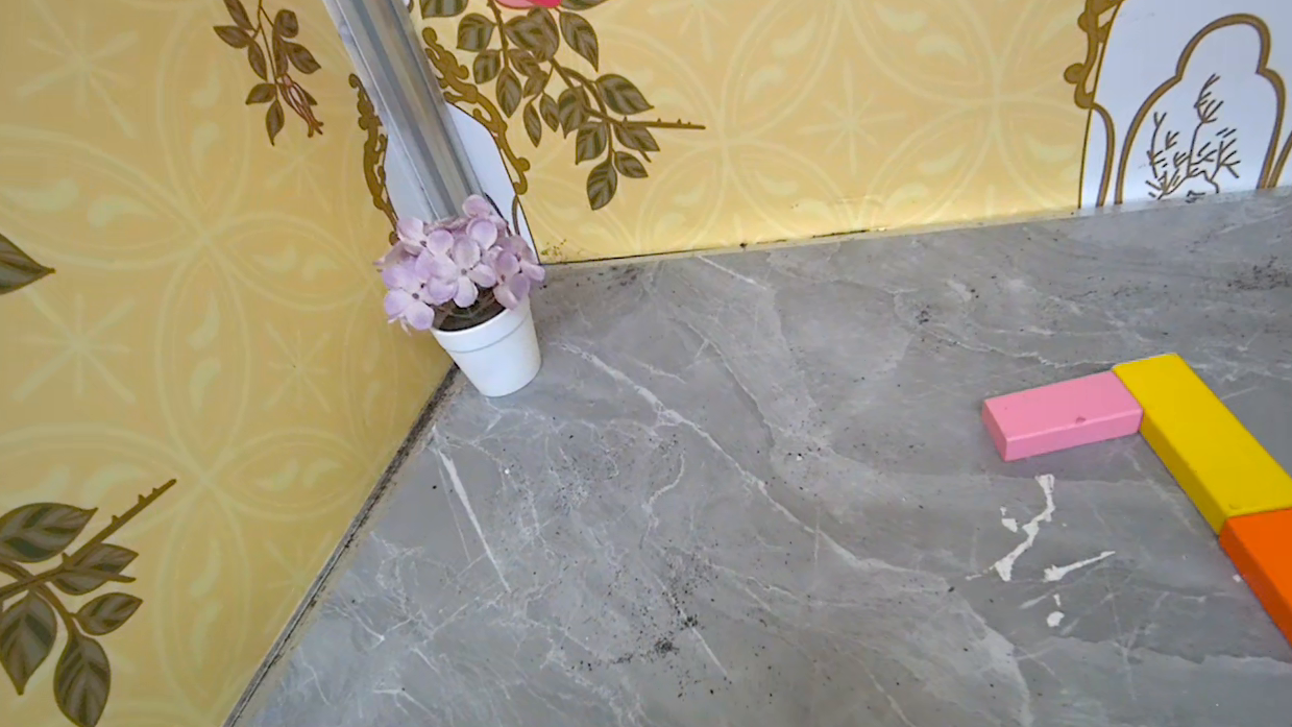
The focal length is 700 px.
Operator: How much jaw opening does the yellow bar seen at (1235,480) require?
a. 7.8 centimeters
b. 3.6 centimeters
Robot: b
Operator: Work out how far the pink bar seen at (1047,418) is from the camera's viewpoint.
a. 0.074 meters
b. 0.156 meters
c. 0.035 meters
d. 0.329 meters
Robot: d
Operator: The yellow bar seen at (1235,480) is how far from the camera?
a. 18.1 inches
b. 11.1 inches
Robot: b
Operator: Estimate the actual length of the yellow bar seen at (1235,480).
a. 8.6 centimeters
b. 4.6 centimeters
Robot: a
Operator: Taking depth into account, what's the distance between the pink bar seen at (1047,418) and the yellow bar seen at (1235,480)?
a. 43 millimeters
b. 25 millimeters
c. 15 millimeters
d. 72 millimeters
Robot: d
